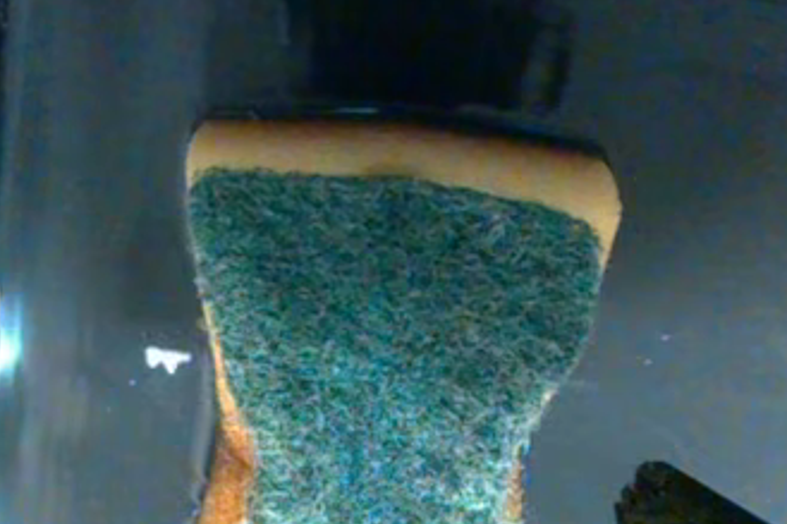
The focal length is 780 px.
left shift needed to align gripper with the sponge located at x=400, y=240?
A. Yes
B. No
B.

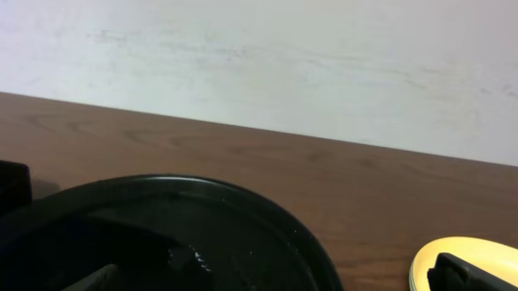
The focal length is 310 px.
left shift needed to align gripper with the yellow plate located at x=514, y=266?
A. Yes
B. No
B.

